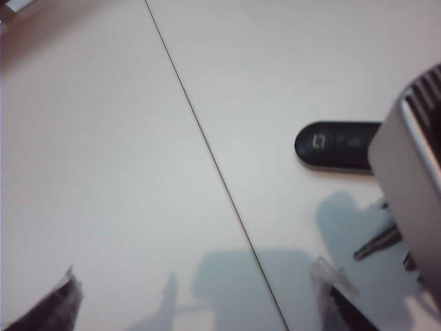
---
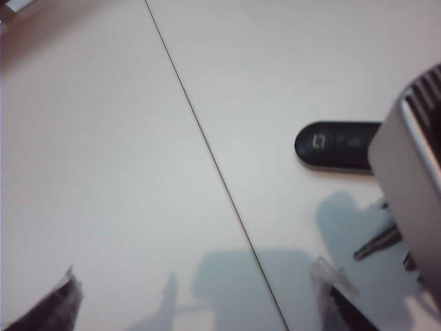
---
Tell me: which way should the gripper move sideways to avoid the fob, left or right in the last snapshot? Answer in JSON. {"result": "left"}
